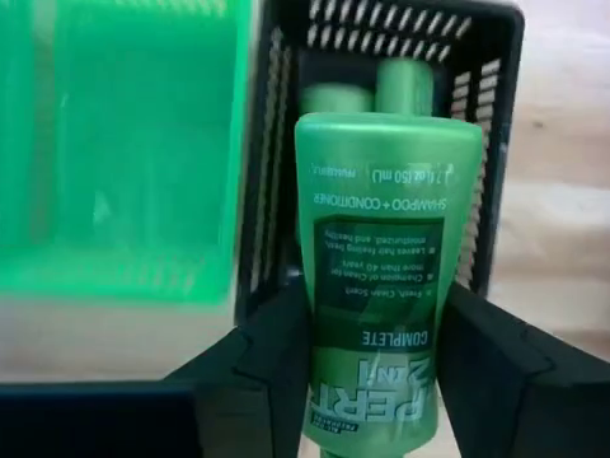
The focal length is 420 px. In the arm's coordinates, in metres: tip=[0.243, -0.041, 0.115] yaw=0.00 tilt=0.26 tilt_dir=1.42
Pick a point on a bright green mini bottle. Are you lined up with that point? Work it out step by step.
Bright green mini bottle: at (376, 256)
Going straight down, the gripper lands at: (377, 298)
Gap right in the picture ≈ -0.005 m
Gap up in the picture ≈ 0.016 m
Picture right, in the arm's axes = (cos(yaw), sin(yaw)) = (cos(0.00), sin(0.00)) = (1.000, 0.000)
Picture up, in the arm's axes = (-sin(yaw), cos(yaw)) = (0.000, 1.000)
Move = gap right × picture right + gap up × picture up = -0.005 × (1.000, 0.000) + 0.016 × (0.000, 1.000) = (-0.005, 0.016) m
Target = tip + move = (0.243, -0.041) + (-0.005, 0.016) = (0.238, -0.025) m
Length of the move = √((-0.005)² + 0.016²) = 0.017 m
Lined up (within 0.02 m)? 0.017 < 0.02, so yes
